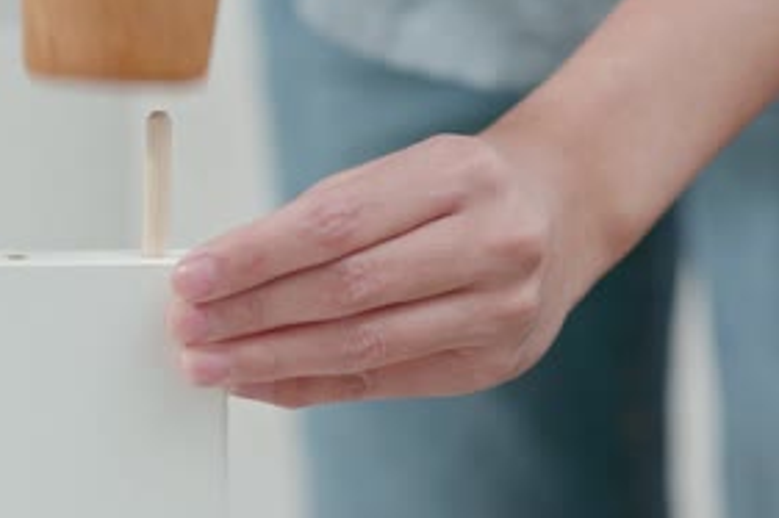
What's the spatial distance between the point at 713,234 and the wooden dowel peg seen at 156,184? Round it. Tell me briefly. Just about 0.47 m.
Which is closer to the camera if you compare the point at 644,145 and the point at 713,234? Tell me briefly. The point at 644,145, I think.
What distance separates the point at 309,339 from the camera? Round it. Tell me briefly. The point at 309,339 sits about 1.06 m away.
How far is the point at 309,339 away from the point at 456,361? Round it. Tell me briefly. Roughly 0.07 m in a straight line.
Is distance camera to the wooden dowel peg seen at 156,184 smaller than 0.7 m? No.
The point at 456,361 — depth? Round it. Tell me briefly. 1.11 m.
